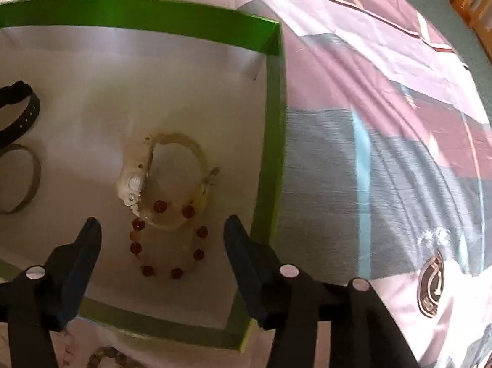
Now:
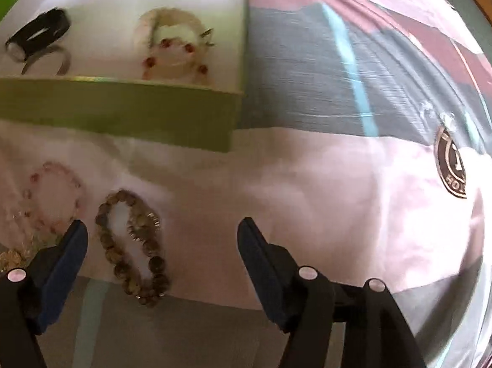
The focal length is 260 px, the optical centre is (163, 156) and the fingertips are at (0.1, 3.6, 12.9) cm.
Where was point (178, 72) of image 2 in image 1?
[172, 233]
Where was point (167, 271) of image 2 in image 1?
out of view
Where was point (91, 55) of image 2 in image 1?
[65, 165]
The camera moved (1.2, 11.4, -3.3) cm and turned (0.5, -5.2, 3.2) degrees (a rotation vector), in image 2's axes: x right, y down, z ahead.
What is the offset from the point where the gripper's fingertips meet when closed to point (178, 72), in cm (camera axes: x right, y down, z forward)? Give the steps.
Match in image 1: (172, 233)
Lens distortion: small
Without the rotation = (172, 233) rotated by (-0.5, 5.2, -3.2) degrees = (200, 235)
Parallax in y = 235 - 72 = 163 px
Pixels from centre = 235 - 156 = 79 px
Depth = (focal length * move down - pixels from centre * move ahead) / parallax = (260 * 11.4 - 79 * (-3.3)) / 163 = (2964 - (-260.7)) / 163 = 3224.7 / 163 = 19.8 cm
Right of the camera ≈ 1.1 cm
Down from the camera ≈ -6.7 cm
From the fingertips = (right, down, depth) - fingertips = (1.1, -6.7, 19.8) - (0.1, 3.6, 12.9) = (1.0, -10.3, 6.9) cm
Would closing now pinch that exact spot? no
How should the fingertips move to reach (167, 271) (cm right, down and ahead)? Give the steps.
Match in image 1: out of view, so can't triangulate
Depth by eye ≈ 15.5 cm
Right of the camera ≈ 0.3 cm
Down from the camera ≈ 7.4 cm
From the fingertips = (right, down, depth) - fingertips = (0.3, 7.4, 15.5) - (0.1, 3.6, 12.9) = (0.2, 3.8, 2.6) cm
Would closing now pinch that exact spot? no
